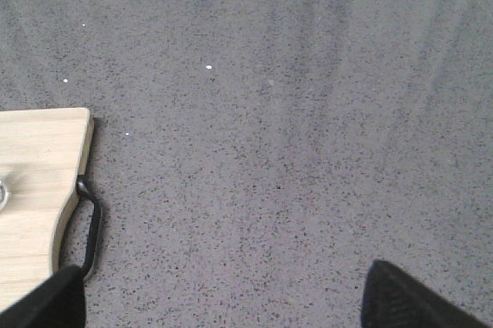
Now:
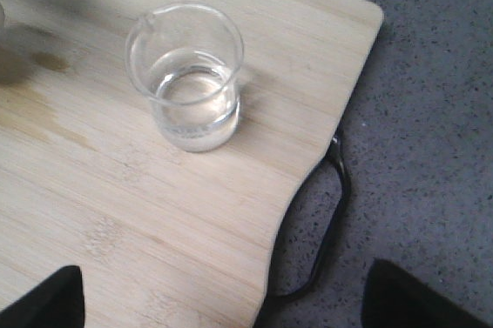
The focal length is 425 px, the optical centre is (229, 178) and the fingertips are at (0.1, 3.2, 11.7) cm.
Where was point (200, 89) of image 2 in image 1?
out of view
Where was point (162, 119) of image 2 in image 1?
out of view
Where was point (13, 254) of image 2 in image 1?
out of view
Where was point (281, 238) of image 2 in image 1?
[64, 252]
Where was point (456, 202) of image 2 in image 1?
[172, 187]
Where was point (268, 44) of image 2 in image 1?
[19, 148]
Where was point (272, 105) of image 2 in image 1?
[30, 178]
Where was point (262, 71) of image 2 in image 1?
[18, 163]
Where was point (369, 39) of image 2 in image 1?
[83, 124]
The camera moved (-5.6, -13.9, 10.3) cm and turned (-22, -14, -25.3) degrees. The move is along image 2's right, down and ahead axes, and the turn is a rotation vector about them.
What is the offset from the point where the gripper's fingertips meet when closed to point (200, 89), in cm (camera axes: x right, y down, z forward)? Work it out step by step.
Same point in image 1: out of view, so can't triangulate
Estimated depth ≈ 21.8 cm
Right of the camera = (x - centre x) * depth / focal length = (200 - 229) * 21.8 / 425 = -1.5 cm
Down from the camera = (y - centre y) * depth / focal length = (89 - 178) * 21.8 / 425 = -4.6 cm
Offset = (right, down, depth) - fingertips = (-1.5, -4.6, 21.8) - (0.1, 3.2, 11.7) = (-1.6, -7.8, 10.1) cm
If I closed now, would that point be between the fingertips? no
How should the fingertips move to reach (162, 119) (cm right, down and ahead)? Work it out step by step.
Same point in image 1: out of view, so can't triangulate
Estimated depth ≈ 21.0 cm
Right of the camera = (x - centre x) * depth / focal length = (162 - 229) * 21.0 / 425 = -3.3 cm
Down from the camera = (y - centre y) * depth / focal length = (119 - 178) * 21.0 / 425 = -2.9 cm
Offset = (right, down, depth) - fingertips = (-3.3, -2.9, 21.0) - (0.1, 3.2, 11.7) = (-3.4, -6.1, 9.3) cm
If I closed now, would that point be between the fingertips? no
